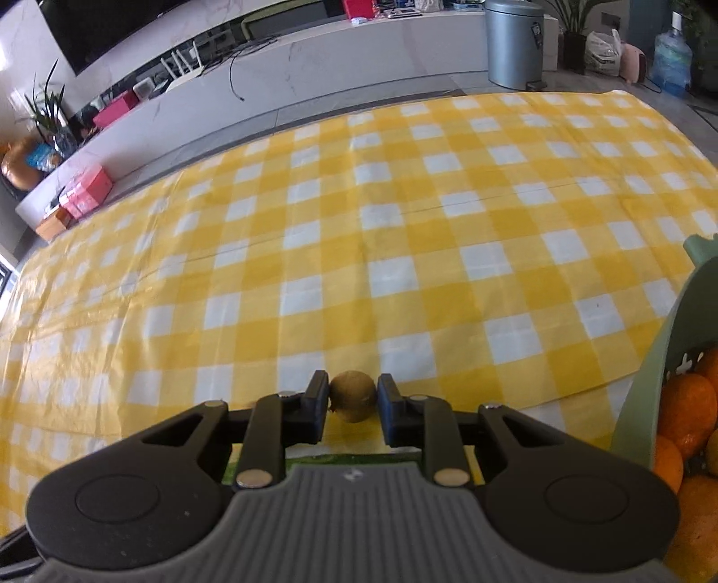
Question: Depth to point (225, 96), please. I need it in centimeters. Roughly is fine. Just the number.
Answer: 119

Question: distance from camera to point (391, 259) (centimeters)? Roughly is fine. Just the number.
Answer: 22

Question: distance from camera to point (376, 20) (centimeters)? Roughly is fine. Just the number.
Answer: 102

